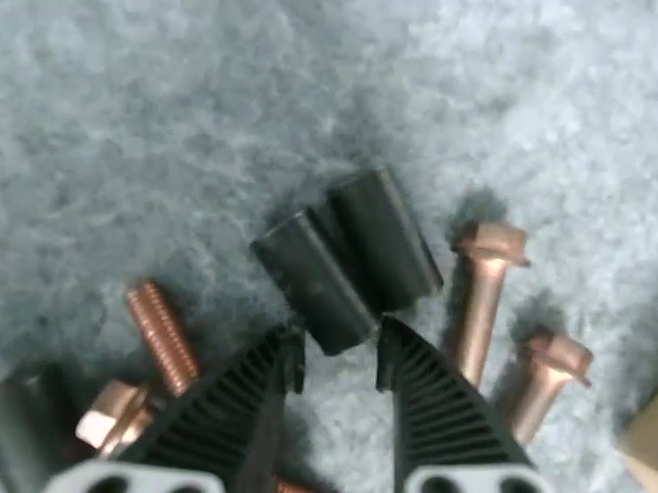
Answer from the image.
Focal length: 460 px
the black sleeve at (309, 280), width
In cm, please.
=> 1.6 centimetres
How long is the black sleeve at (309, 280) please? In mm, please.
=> It comes to about 33 millimetres.
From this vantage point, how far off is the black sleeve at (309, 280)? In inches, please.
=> 4.1 inches.
